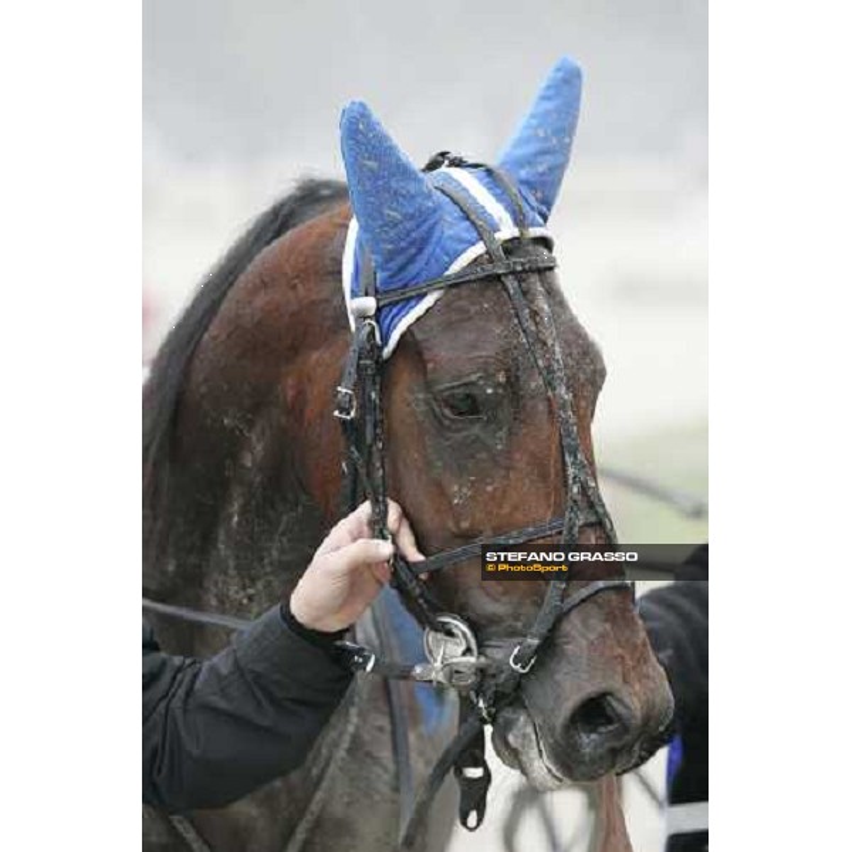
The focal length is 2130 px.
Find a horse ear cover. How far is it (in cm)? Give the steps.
Location: (429, 215)
Edge pixels: (344, 269), (577, 110)
Apparent span = √((577 − 344)² + (269 − 110)²) = 282 px
Real span ≈ 25.8 cm
Distance = focal length × real span / apparent span = 2130 × 25.8 / 282 = 194.9 cm
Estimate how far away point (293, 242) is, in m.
2.17
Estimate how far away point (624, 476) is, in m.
2.39
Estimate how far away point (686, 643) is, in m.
2.51
